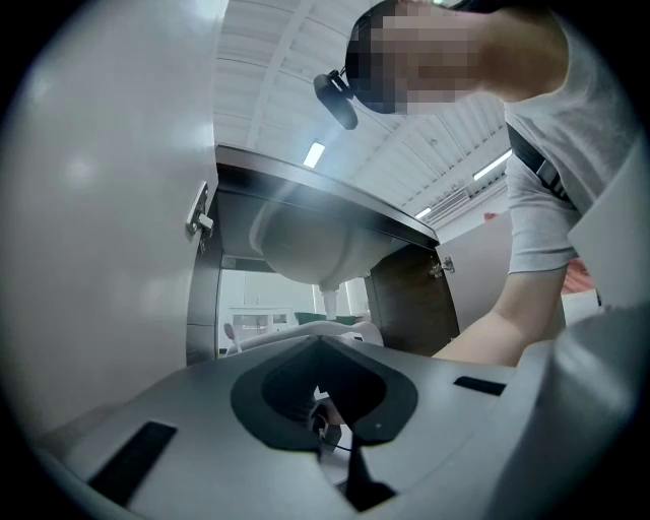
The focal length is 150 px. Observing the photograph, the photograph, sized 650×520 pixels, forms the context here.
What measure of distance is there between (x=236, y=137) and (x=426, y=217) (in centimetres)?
494.4

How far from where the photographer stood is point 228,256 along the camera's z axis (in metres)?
0.522

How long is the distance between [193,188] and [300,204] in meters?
0.174

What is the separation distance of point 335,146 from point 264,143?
1.132 metres

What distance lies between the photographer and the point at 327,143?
2.089 m

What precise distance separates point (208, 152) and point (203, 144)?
0.058ft

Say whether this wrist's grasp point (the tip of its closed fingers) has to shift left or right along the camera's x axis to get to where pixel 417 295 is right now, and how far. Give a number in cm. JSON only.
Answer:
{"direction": "right", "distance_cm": 39.3}

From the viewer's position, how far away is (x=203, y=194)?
0.136 m

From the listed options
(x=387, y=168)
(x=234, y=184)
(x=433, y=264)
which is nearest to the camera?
(x=234, y=184)

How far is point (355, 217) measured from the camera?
0.323 m

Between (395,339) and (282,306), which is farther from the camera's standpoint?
(282,306)

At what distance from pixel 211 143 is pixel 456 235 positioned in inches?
205.45

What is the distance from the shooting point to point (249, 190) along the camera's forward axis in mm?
219

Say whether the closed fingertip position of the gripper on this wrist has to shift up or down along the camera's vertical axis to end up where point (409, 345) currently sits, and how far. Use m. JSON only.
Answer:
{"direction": "down", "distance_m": 0.327}

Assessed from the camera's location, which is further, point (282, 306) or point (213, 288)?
point (282, 306)

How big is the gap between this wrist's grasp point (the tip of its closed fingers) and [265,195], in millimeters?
227

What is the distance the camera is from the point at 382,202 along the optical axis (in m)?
0.381

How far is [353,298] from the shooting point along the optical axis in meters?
4.002

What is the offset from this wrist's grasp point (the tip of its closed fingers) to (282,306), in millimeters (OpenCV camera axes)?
(-841, 917, 2961)

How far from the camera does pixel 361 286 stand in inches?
168.10

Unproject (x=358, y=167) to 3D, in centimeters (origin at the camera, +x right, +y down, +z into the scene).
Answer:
(66.1, -174.2, 256.3)

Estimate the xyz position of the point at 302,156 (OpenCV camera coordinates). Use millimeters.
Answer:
(-346, -1746, 2286)

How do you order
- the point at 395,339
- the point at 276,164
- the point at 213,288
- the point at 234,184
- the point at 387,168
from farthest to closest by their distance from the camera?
the point at 387,168, the point at 395,339, the point at 213,288, the point at 276,164, the point at 234,184

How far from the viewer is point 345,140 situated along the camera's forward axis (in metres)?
2.047

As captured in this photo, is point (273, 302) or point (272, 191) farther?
point (273, 302)

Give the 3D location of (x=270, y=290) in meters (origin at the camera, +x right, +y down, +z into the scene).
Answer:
(-1.085, 0.649, 3.066)

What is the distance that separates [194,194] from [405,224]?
46.0 cm
